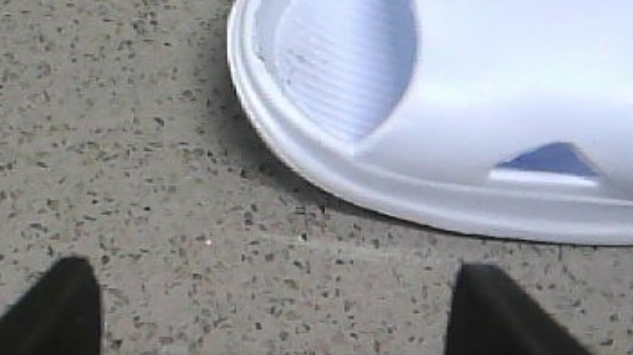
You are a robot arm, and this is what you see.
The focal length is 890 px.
### Suppose you drive the end effector forward by 3 inches. Would you still come up short of the slipper seen at (536, 89)?
Yes.

### gripper to the slipper seen at (536, 89): go left or go right? Use a full sentence.
The side of the gripper that the slipper seen at (536, 89) is on is the right.

